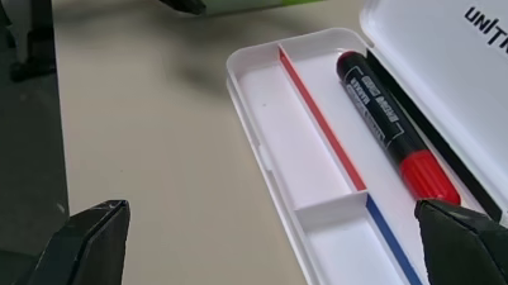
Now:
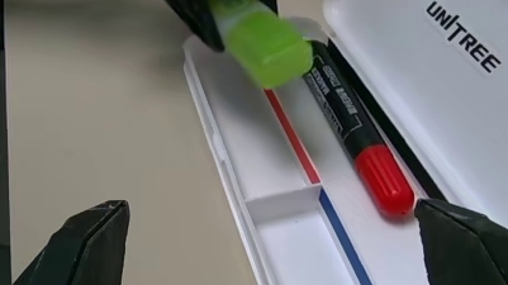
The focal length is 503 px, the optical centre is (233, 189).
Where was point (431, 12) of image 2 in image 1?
[469, 17]
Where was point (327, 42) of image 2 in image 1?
[366, 53]
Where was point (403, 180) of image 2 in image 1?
[448, 184]
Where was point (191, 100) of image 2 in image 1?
[236, 113]
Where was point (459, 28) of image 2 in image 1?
[499, 31]
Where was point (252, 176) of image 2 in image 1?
[299, 185]
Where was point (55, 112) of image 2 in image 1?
[107, 132]
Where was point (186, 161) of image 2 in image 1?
[235, 174]
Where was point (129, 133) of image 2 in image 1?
[179, 149]
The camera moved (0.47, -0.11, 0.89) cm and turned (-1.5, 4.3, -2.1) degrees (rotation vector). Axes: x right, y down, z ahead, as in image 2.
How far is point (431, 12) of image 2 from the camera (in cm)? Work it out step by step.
In image 1: (469, 17)
Lens distortion: small
Corrected for the turn = (469, 17) rotated by (1.5, -4.3, 2.1) degrees = (432, 16)
Disparity in y = 16 - 12 = 4 px, too small to triangulate
Estimated depth ≈ 23.8 cm
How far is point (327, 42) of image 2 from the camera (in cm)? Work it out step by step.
In image 1: (366, 53)
Lens distortion: small
Corrected for the turn = (366, 53) rotated by (1.5, -4.3, 2.1) degrees = (332, 45)
Disparity in x = 332 - 327 = 5 px, too small to triangulate
Estimated depth ≈ 29.0 cm
